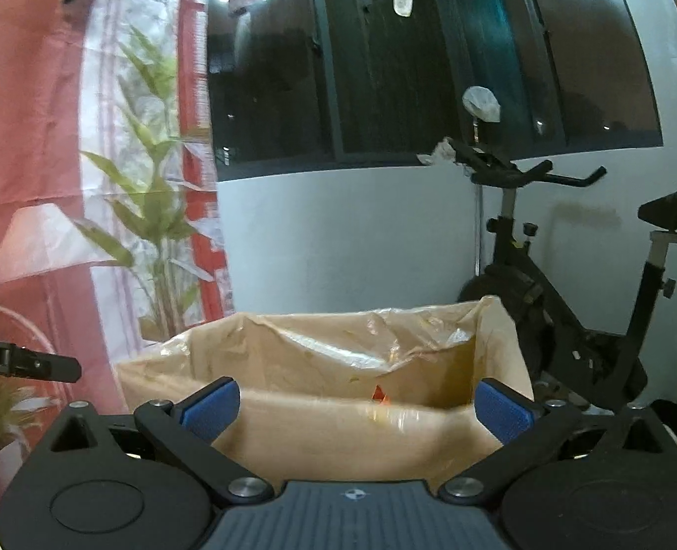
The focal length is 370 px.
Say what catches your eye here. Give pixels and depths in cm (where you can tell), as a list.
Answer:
- box (339, 438): 17.2 cm
- dark window (433, 62)

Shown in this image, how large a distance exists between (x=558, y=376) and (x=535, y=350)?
129 millimetres

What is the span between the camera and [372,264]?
4.595 ft

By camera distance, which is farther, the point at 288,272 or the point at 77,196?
the point at 288,272

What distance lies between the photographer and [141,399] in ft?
0.718

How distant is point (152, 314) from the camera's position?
2.322 feet

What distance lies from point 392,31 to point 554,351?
1602 mm

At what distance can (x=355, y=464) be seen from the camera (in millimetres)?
172

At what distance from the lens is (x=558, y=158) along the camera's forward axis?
3.856ft

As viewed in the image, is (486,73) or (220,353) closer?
(220,353)

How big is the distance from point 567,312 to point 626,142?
657mm

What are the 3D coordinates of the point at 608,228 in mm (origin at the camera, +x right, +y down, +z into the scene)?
(925, -173, 1016)

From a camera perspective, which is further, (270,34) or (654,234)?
(270,34)

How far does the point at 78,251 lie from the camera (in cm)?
55.1

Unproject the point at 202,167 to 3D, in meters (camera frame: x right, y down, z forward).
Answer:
(-0.333, -0.265, 0.837)

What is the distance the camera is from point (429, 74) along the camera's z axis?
1.601m

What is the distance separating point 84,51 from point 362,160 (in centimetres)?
111.6

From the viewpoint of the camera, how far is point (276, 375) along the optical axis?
404mm
